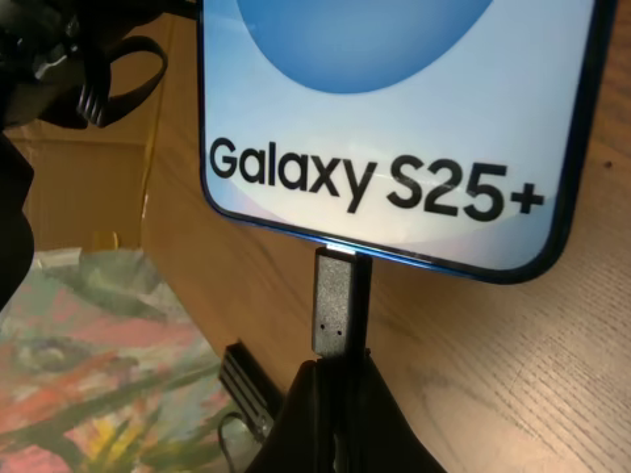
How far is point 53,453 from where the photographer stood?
99.3 centimetres

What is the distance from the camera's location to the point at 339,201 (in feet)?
0.256

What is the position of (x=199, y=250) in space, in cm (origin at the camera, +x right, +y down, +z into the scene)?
(-17.4, 2.1, 64.4)

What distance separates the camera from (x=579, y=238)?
0.883 ft

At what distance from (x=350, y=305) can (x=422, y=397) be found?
32.4 centimetres

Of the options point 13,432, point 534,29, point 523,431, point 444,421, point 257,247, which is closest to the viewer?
point 534,29

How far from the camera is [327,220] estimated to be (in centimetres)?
8.0

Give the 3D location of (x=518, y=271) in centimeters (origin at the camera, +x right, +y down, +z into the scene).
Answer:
(3.0, 0.5, 6.3)

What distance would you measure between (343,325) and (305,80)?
0.047 m

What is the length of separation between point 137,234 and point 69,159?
19.1 centimetres

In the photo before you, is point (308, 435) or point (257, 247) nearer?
point (308, 435)

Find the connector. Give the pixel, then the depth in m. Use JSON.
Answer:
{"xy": [339, 309], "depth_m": 0.086}

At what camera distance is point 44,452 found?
0.973 m

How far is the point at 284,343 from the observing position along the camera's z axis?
50.9cm

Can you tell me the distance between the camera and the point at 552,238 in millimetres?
60

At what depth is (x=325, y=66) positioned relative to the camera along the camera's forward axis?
2.92 inches

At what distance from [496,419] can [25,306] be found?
2.570ft

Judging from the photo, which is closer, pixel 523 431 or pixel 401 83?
pixel 401 83
